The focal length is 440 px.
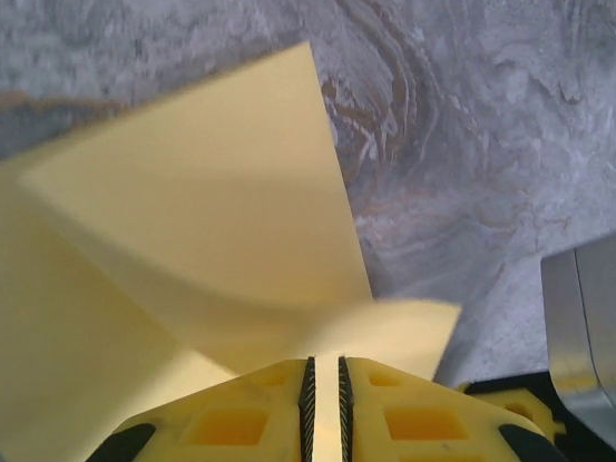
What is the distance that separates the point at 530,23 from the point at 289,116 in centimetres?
15.4

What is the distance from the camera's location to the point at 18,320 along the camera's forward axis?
75 mm

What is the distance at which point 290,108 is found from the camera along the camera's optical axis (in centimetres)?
10.7

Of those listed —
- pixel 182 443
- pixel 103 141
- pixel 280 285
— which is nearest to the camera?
pixel 182 443

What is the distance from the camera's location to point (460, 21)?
15.4 centimetres

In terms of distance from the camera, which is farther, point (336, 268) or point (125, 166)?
point (336, 268)

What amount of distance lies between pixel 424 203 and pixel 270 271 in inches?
2.87

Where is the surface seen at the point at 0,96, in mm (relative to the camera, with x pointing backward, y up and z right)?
(-69, 21, -49)

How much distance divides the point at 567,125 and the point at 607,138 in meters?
0.096

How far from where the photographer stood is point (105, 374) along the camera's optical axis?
87 mm

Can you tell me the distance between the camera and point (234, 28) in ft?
0.309

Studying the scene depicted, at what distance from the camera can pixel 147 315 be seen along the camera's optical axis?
91 mm

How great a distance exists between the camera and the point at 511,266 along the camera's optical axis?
0.748 ft

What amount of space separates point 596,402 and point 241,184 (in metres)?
0.087

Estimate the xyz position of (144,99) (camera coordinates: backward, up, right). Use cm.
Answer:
(-8.4, 2.5, -3.2)

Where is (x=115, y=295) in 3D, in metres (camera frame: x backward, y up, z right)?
(-0.086, -0.012, -0.037)

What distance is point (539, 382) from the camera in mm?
151

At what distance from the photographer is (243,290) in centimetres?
10.8

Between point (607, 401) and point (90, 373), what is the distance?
0.331 feet

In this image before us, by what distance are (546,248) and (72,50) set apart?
0.877ft

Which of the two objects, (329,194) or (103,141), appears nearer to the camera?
(103,141)

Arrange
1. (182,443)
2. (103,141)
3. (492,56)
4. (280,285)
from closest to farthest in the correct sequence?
(182,443) → (103,141) → (280,285) → (492,56)

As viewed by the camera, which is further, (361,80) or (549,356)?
(361,80)
